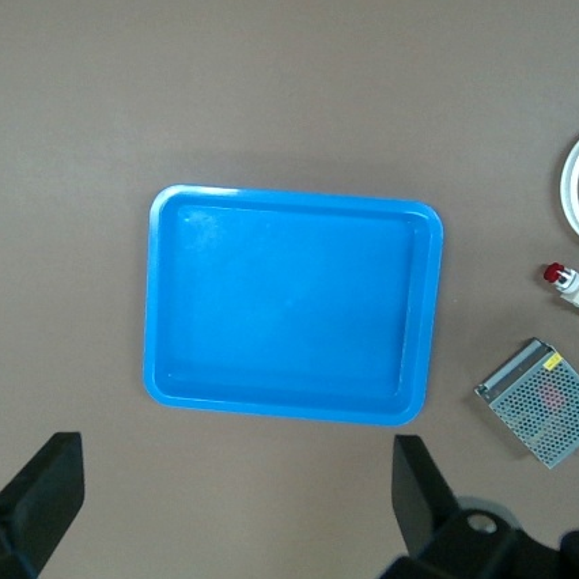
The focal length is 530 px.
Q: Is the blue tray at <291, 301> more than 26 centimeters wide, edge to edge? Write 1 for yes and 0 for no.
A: 1
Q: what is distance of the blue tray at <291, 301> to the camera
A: Around 25.0 inches.
